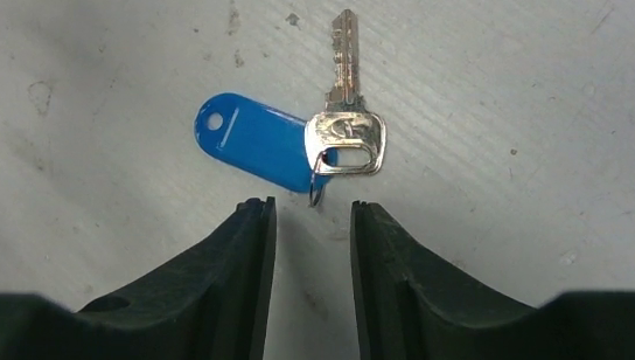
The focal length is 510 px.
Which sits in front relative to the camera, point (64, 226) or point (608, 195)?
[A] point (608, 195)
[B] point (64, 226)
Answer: A
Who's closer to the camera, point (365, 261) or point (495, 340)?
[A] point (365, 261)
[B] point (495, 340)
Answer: B
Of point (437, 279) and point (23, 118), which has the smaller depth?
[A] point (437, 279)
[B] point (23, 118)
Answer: A
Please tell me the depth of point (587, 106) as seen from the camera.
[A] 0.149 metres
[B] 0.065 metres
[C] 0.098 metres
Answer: A
